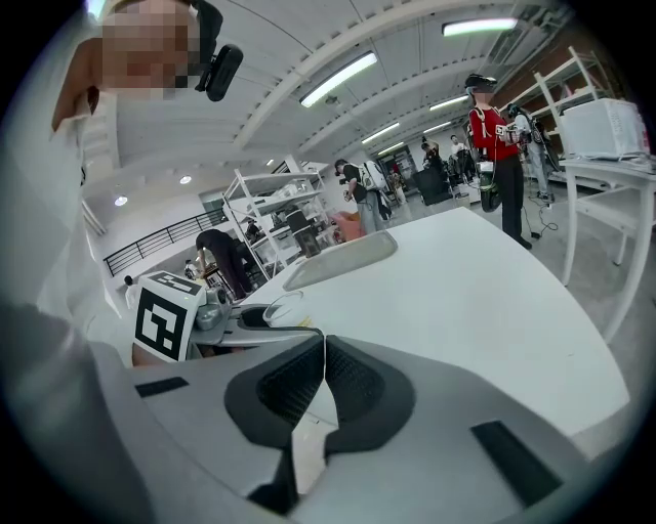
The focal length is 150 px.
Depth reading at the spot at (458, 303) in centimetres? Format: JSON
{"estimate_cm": 15.4}

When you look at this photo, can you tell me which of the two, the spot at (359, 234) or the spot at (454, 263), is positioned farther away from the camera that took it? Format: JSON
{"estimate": "spot at (359, 234)"}

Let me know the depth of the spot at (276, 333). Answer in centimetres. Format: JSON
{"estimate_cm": 15.0}

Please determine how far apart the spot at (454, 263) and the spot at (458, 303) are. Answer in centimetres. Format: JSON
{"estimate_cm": 10.0}

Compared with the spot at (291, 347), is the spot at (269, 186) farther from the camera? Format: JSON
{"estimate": true}

